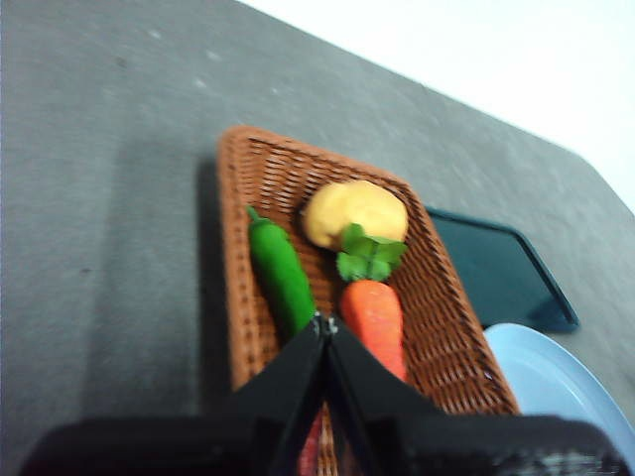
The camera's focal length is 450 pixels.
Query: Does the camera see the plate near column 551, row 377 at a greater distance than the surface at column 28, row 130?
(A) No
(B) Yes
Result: B
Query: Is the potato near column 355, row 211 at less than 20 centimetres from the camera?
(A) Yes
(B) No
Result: B
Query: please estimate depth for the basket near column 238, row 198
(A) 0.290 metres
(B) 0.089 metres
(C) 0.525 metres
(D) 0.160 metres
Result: A
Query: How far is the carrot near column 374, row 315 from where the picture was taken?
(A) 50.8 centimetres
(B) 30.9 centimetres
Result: B
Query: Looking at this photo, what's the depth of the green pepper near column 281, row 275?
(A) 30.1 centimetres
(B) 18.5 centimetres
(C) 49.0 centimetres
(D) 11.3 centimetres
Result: A
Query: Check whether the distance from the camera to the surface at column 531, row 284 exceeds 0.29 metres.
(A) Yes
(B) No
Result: A
